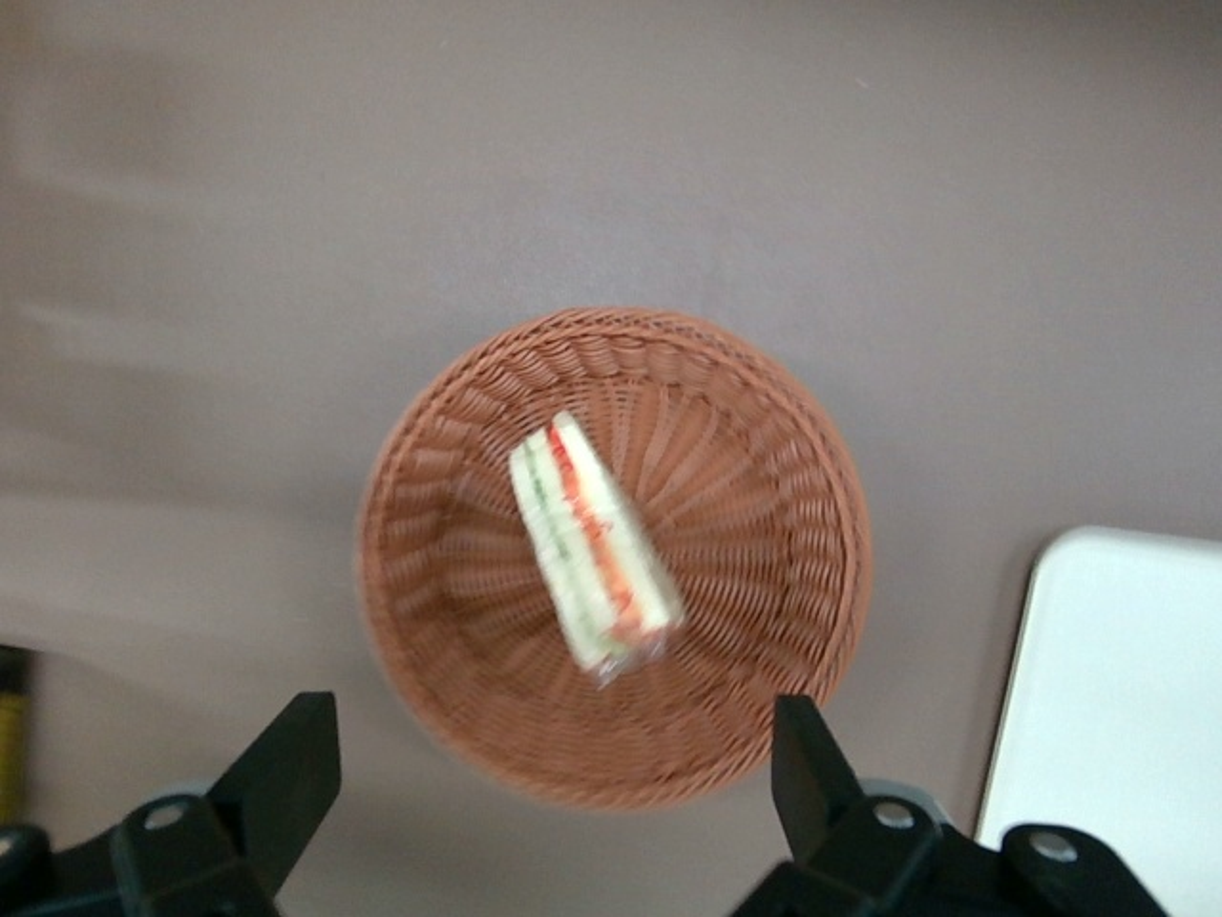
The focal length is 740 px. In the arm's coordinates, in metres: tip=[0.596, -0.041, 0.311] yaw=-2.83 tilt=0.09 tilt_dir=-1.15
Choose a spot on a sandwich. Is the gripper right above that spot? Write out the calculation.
Sandwich: at (592, 543)
Spot straight below the gripper: (594, 540)
Error right in the picture ≈ -0.001 m
Error up in the picture ≈ -0.002 m
Picture right, in the arm's axes = (cos(yaw), sin(yaw)) = (cos(-2.83), sin(-2.83)) = (-0.952, -0.307)
Picture up, in the arm's axes = (-sin(yaw), cos(yaw)) = (0.307, -0.952)
Move = error right · picture right + error up · picture up = -0.001 · (-0.952, -0.307) + (-0.002) · (0.307, -0.952) = (0.000, 0.002) m
Target = tip + move = (0.596, -0.041) + (0.000, 0.002) = (0.596, -0.039) m
Distance to move = √(0.000² + 0.002²) = 0.002 m
Lined up (within 0.02 m)? 0.002 < 0.02, so yes
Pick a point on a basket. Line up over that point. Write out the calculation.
Basket: at (459, 629)
Spot straight below the gripper: (594, 540)
Error right in the picture ≈ -0.089 m
Error up in the picture ≈ -0.072 m
Picture right, in the arm's axes = (cos(yaw), sin(yaw)) = (cos(-2.83), sin(-2.83)) = (-0.952, -0.307)
Picture up, in the arm's axes = (-sin(yaw), cos(yaw)) = (0.307, -0.952)
Move = error right · picture right + error up · picture up = -0.089 · (-0.952, -0.307) + (-0.072) · (0.307, -0.952) = (0.063, 0.096) m
Target = tip + move = (0.596, -0.041) + (0.063, 0.096) = (0.659, 0.055) m
Distance to move = √(0.063² + 0.096²) = 0.115 m
Lined up already (within 0.02 m)? 0.115 ≥ 0.02, so no
